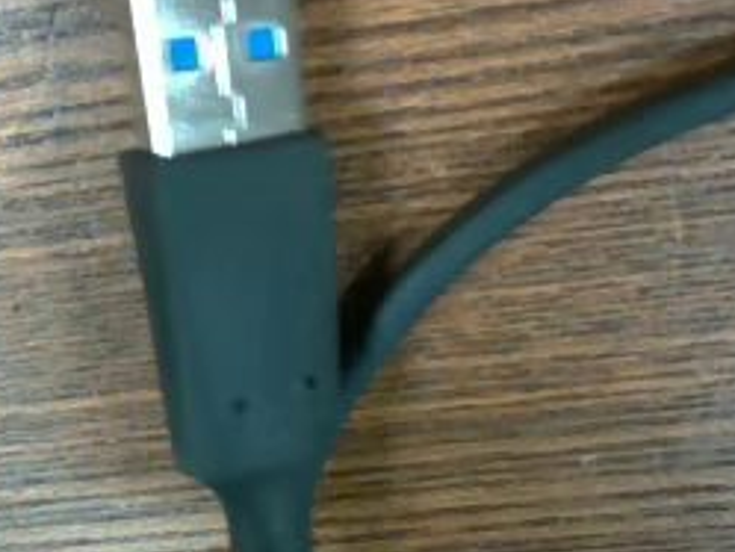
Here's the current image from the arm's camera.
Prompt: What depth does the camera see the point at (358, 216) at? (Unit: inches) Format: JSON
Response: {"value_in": 3.2}

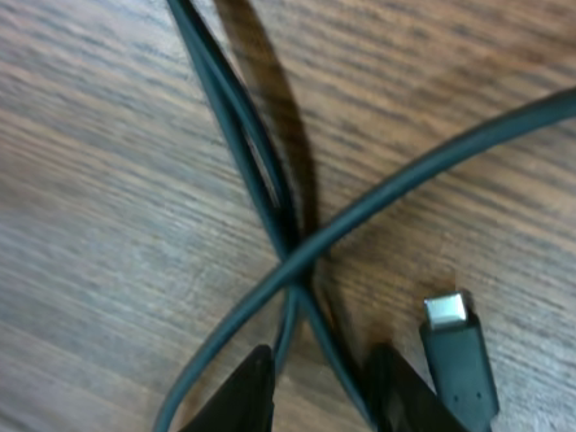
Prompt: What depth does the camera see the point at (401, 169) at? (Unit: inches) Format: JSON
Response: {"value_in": 3.1}

